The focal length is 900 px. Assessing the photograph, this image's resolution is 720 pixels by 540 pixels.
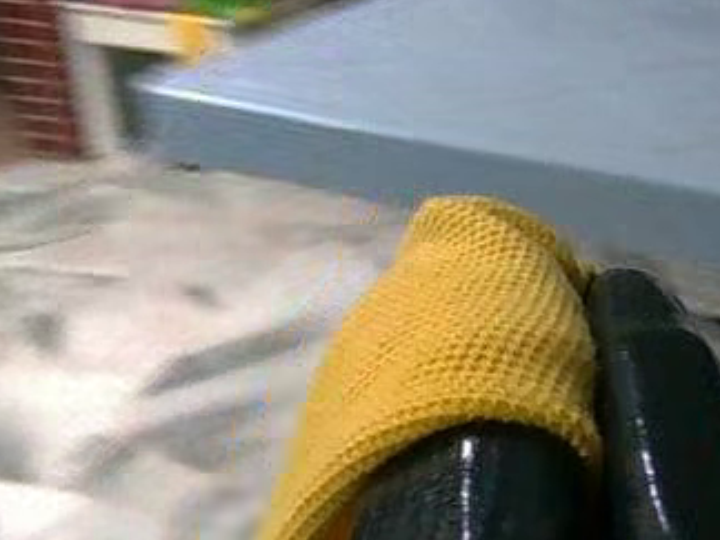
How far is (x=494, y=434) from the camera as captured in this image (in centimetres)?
6.0

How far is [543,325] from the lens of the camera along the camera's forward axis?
6.9 cm

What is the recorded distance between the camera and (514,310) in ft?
0.229

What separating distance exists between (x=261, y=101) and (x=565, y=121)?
0.167 meters

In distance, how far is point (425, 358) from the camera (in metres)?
0.066

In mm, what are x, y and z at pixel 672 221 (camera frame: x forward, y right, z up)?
(411, 147, 23)

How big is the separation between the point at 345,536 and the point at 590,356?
0.024 metres

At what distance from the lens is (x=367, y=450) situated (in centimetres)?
6.3

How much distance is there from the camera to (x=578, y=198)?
42.9 centimetres

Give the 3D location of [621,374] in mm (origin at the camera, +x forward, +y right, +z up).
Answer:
(68, 20, -8)

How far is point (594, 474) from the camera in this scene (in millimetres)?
62

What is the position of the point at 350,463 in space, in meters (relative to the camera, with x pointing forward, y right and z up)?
(0.064, -0.001, -0.014)

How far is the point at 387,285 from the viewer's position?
0.082 metres

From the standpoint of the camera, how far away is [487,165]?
44.5cm
